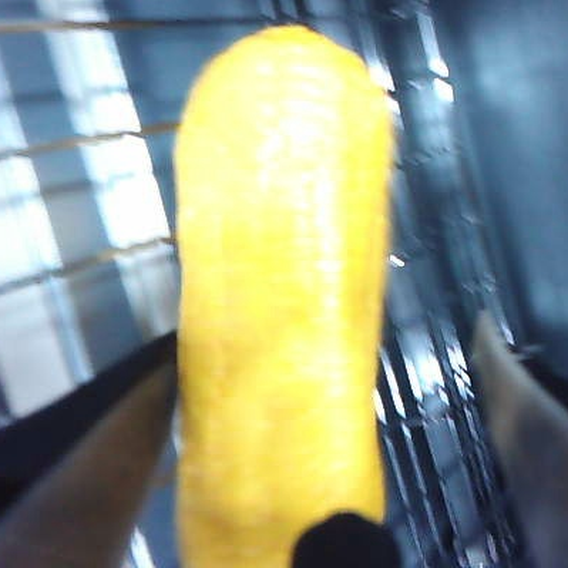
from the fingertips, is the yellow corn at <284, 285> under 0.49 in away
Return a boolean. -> False
